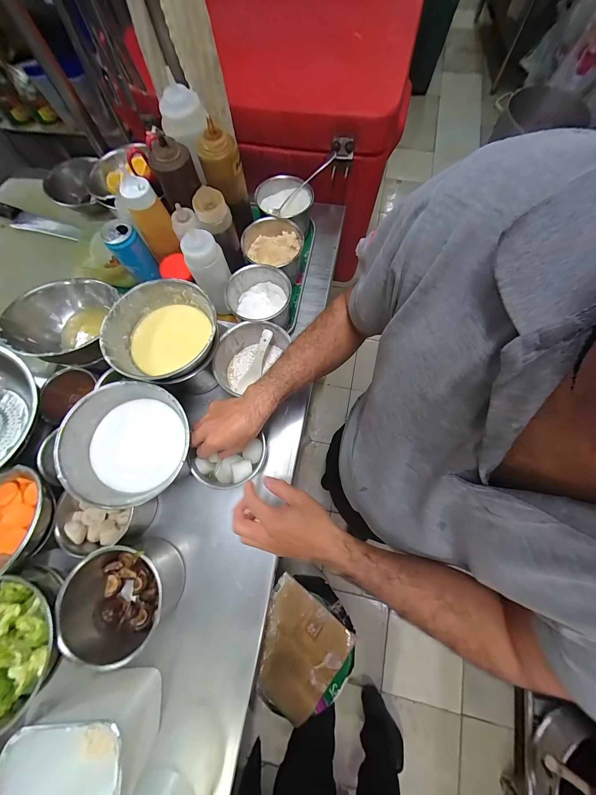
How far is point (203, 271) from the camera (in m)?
0.470
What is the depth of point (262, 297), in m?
0.479
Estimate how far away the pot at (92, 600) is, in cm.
40.2
